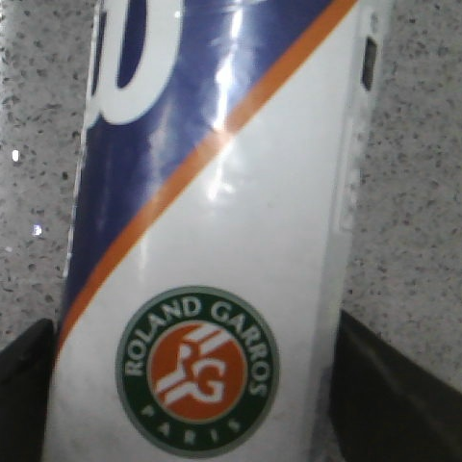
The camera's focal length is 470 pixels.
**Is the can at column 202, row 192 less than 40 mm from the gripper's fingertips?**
No

